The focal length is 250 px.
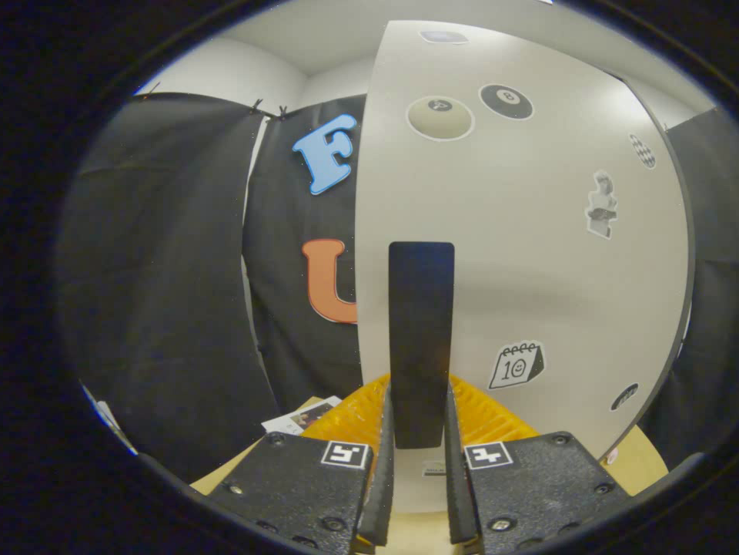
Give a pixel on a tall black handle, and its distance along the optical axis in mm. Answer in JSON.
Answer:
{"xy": [421, 324], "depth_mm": 118}

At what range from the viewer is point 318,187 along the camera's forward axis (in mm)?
909

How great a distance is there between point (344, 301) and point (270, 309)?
1.204 feet

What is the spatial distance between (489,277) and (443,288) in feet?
0.155

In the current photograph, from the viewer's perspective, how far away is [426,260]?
116 mm

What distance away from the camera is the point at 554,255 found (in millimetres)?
136

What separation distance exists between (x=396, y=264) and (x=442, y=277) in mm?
23

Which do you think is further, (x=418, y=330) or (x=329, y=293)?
(x=329, y=293)

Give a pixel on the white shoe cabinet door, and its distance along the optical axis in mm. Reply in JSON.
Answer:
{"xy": [533, 254], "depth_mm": 138}

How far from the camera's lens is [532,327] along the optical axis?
0.143m

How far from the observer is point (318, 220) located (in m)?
0.918

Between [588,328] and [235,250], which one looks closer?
[588,328]

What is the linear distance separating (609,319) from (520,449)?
0.163 metres

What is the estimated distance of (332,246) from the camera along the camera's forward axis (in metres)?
0.901

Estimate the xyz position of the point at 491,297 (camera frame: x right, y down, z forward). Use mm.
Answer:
(76, 14, 144)

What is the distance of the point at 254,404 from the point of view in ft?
3.097

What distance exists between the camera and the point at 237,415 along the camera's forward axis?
85.8 centimetres

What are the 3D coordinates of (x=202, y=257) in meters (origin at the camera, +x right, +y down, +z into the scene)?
(-0.669, -0.097, 0.831)

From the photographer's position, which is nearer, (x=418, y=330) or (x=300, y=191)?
(x=418, y=330)

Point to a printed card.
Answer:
(302, 418)
